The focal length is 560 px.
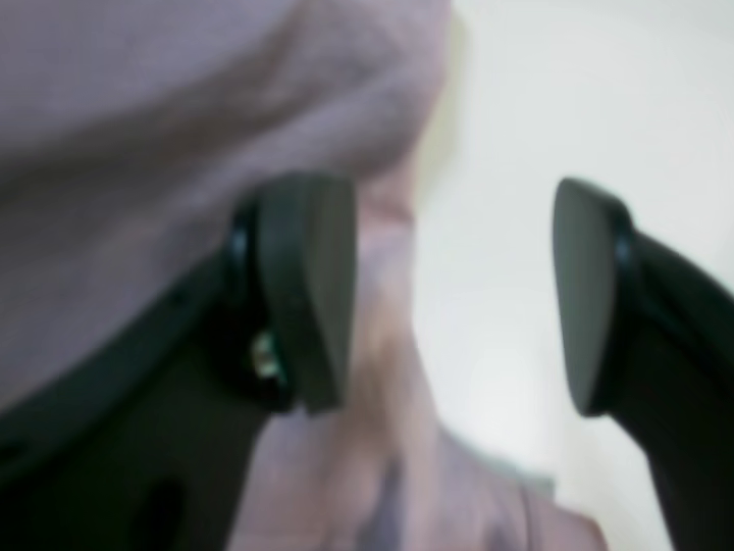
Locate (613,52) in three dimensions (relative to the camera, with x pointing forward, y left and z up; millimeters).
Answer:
(175, -82, 75)

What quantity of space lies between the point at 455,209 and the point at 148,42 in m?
0.092

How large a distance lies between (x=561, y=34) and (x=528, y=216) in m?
0.060

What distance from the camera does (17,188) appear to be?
13.9 centimetres

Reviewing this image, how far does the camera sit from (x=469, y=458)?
7.25 inches

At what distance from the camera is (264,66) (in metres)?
0.141

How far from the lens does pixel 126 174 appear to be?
0.143 m

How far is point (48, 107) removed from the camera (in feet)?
0.438

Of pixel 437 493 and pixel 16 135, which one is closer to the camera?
pixel 16 135

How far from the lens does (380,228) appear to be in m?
0.167

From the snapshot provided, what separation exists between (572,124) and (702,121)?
0.054 m

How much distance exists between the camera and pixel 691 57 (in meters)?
0.180

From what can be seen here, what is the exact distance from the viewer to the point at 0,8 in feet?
0.451

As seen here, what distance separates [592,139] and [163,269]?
0.136 meters

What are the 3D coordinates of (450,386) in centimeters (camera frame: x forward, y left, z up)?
(17.9, -2.7, -3.6)

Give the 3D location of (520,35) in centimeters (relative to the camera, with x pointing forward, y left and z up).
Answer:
(16.8, -4.8, 7.5)

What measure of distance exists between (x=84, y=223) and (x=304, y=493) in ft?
0.314

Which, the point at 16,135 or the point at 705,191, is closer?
the point at 16,135

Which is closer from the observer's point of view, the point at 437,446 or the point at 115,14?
the point at 115,14

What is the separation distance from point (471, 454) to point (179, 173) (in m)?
0.123

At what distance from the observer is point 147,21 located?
138mm
